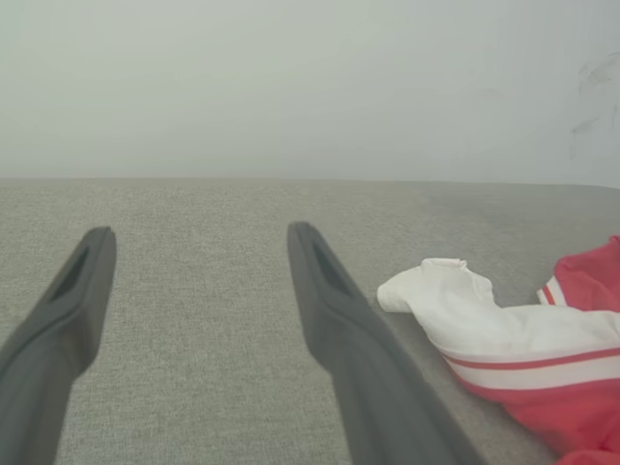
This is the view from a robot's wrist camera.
the surface at (385, 255) distance from lens: 37.2 cm.
the surface at (421, 283) distance from lens: 29.5 cm.
the surface at (88, 23) distance from lens: 47.5 cm.
the surface at (255, 290) distance from lens: 30.4 cm.
the surface at (548, 227) distance from lens: 48.3 cm.
